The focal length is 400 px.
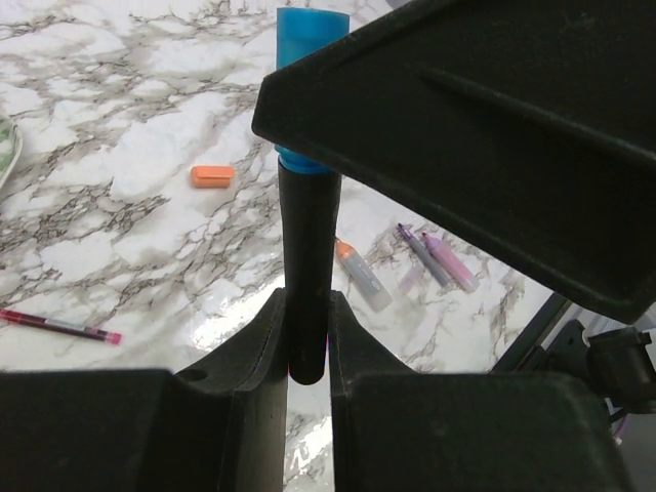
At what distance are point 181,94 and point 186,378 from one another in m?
0.486

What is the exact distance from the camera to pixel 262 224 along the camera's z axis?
0.455 meters

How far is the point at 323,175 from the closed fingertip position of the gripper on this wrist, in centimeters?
6.6

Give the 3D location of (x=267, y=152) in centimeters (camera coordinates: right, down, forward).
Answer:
(-7.9, -12.2, 49.7)

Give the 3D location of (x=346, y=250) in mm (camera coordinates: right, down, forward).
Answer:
(19, 0, 475)

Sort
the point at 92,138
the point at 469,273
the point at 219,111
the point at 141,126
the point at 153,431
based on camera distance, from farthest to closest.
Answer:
the point at 469,273 > the point at 219,111 > the point at 141,126 > the point at 92,138 > the point at 153,431

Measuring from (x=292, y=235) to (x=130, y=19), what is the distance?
0.538 m

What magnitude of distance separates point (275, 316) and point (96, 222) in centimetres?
34.6

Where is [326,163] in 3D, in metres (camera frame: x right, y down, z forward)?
(-0.001, -0.018, 0.085)

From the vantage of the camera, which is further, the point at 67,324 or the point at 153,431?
the point at 67,324

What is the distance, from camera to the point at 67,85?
0.427m

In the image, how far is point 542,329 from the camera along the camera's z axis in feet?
1.867

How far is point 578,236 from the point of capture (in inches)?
2.70

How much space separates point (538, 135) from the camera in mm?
69

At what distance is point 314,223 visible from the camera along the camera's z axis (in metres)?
0.102

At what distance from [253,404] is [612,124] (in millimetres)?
74

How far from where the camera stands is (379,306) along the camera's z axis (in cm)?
47.4

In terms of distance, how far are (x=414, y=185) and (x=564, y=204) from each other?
2.6cm

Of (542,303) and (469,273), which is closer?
(469,273)

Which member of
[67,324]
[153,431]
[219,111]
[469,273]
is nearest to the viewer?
[153,431]

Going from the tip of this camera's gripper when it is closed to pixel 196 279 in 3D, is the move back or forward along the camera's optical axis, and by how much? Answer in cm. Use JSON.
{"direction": "forward", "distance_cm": 25.3}

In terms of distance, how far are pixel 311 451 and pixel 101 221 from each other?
299 millimetres

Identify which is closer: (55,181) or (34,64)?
(55,181)

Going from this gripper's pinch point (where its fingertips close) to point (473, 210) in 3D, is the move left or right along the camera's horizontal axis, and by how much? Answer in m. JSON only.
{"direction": "right", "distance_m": 0.033}

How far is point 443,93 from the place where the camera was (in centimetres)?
7.3

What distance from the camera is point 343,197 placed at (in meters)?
0.517

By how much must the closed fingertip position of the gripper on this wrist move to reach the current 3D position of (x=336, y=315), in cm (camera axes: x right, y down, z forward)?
(0.8, -0.1, -3.5)
